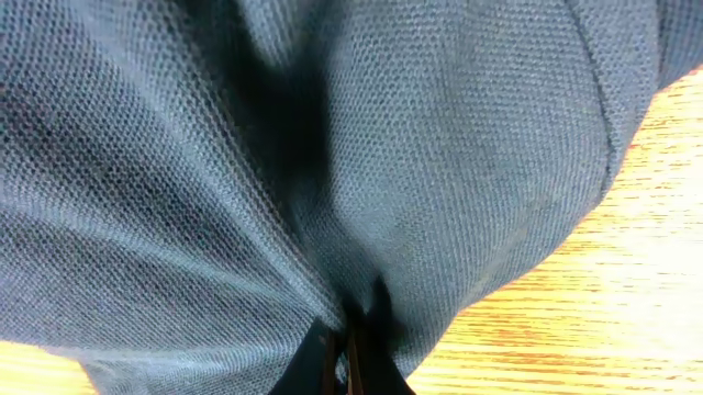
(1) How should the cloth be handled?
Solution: Grip a fold and lift gently
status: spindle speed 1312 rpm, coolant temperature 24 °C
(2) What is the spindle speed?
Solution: The spindle speed is 1312 rpm.
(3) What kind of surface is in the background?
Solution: A light wood-grain surface
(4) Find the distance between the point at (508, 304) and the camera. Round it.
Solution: around 11 centimeters
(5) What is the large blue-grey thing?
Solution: It is a piece of textured fabric, possibly a garment.
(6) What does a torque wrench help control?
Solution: How tightly a fastener is turned
